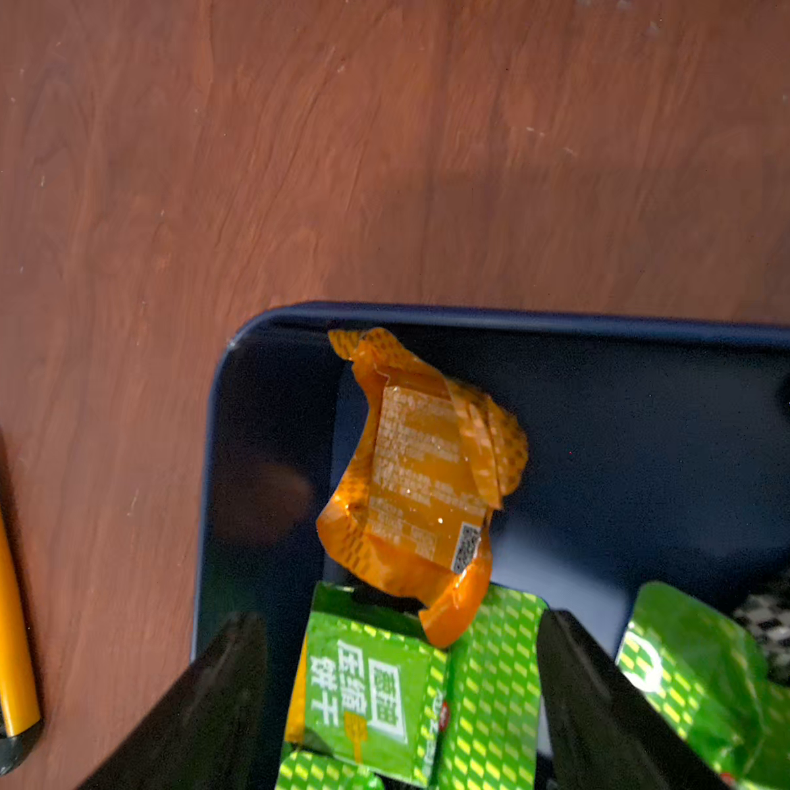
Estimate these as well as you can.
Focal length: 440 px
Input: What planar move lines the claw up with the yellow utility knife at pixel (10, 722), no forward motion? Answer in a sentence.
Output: The sideways and vertical offset from the gripper's axis to the yellow utility knife at pixel (10, 722) is 7.3 in left and 5.2 in down.
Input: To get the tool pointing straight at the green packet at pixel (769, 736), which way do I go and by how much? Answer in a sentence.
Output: In the plane at right angles to the fingers, the tool must move to align with the green packet at pixel (769, 736) by 2.7 in right and 0.1 in down.
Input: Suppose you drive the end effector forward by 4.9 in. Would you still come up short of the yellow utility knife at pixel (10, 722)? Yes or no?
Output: No
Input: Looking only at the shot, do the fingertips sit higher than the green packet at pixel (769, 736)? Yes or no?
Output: Yes.
